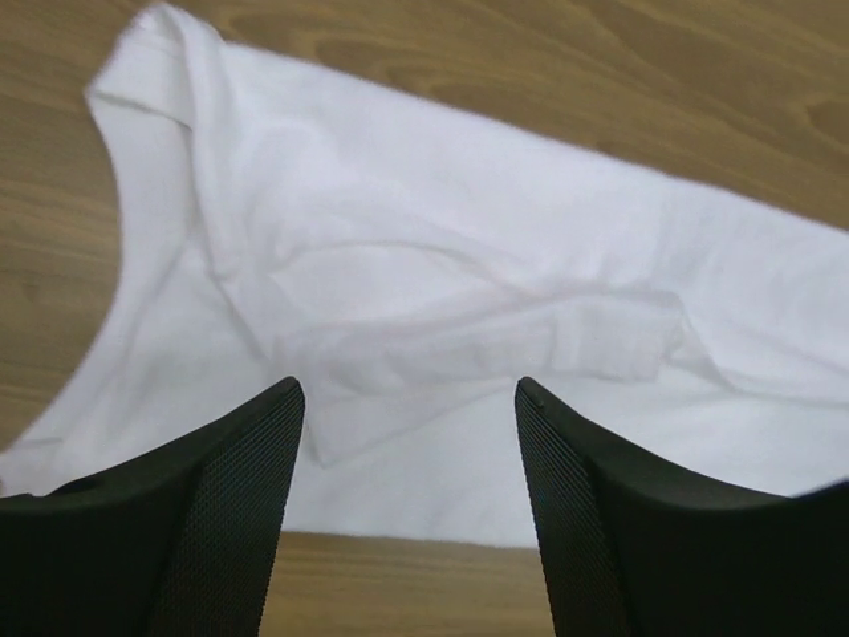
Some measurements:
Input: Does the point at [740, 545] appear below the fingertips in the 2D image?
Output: Yes.
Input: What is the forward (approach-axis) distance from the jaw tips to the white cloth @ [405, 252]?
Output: 3.7 inches more.
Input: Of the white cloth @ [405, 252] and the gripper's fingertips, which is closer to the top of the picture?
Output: The white cloth @ [405, 252] is closer to the top edge than the gripper's fingertips.
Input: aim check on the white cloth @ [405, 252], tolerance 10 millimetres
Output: no
